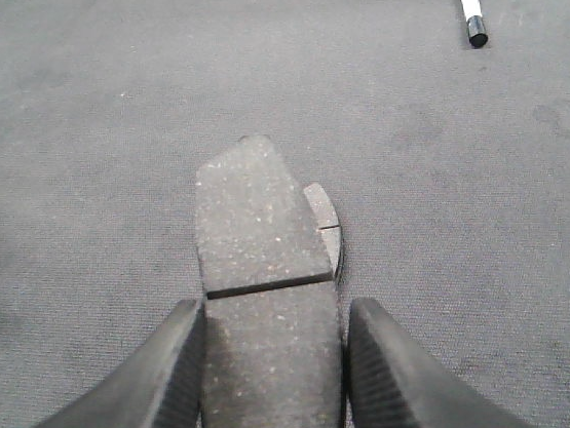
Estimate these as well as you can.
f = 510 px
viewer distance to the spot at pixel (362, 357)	0.103m
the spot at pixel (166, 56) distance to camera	0.601m
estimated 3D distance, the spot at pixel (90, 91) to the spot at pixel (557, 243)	0.489m
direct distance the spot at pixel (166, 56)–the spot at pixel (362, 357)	0.564m
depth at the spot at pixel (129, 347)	0.353m
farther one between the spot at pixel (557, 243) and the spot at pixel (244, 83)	the spot at pixel (244, 83)
